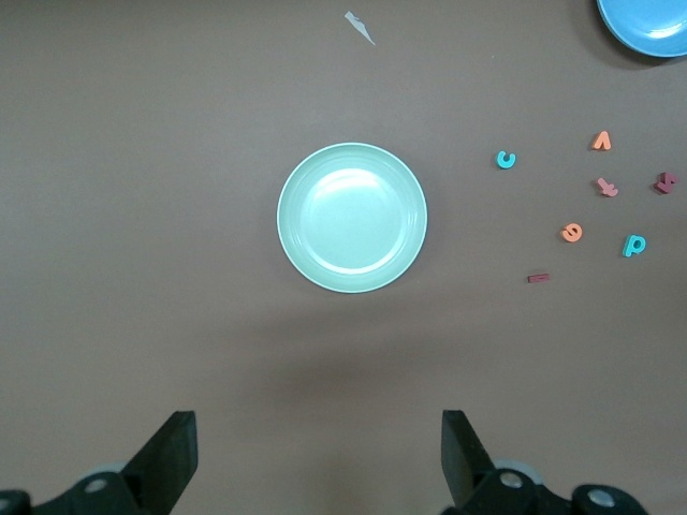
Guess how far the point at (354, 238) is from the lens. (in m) About 0.568 m.
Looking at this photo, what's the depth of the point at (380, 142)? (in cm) About 56.2 cm.
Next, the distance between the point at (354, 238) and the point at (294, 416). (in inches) About 10.8 in.
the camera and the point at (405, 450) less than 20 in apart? No.
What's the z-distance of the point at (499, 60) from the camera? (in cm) About 55.2 cm.
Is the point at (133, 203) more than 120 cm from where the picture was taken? No.
